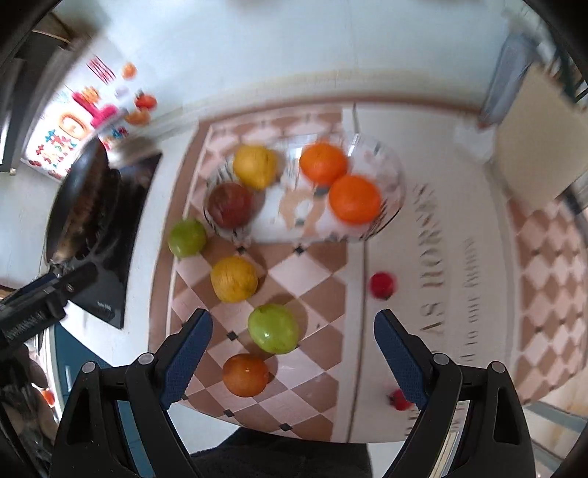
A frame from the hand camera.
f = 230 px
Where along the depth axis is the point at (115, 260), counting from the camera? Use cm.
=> I'd say 38.0 centimeters.
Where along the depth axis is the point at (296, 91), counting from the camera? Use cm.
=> I'd say 35.2 centimeters.
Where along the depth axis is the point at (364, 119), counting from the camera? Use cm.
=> I'd say 32.5 centimeters.
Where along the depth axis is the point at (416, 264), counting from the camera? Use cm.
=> I'd say 25.0 centimeters.
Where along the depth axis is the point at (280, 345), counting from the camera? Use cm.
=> I'd say 22.7 centimeters.
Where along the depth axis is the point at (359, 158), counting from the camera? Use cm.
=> I'd say 29.2 centimeters.
